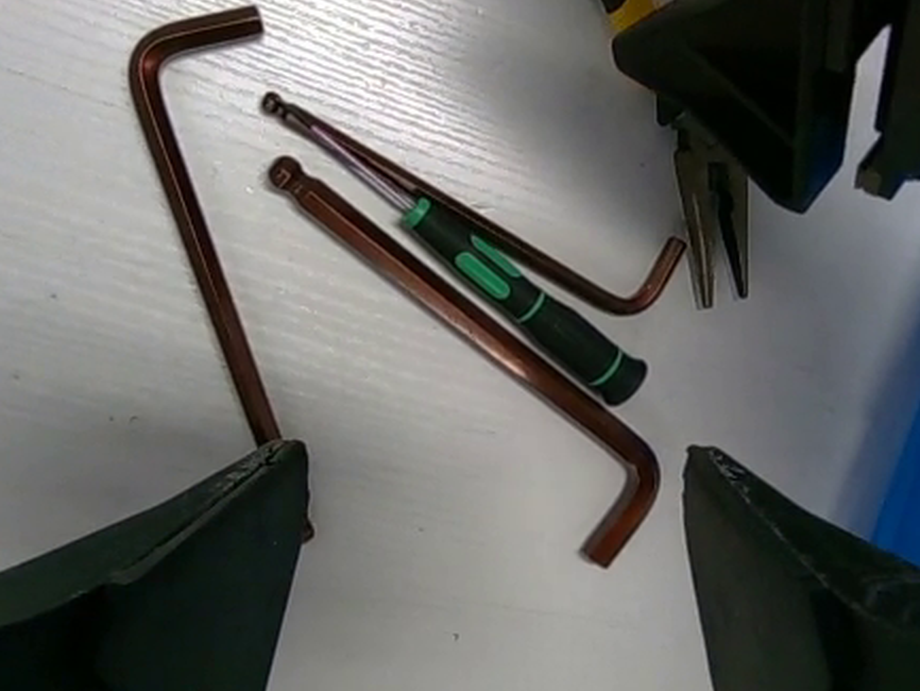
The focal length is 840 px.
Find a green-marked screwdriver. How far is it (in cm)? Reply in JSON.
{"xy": [553, 324], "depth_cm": 27.4}
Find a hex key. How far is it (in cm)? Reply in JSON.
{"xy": [360, 234], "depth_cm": 25.3}
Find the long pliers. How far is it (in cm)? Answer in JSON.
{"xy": [714, 190], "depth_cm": 28.7}
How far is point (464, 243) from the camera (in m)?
0.262
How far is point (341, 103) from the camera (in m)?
0.251
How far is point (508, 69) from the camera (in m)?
0.265
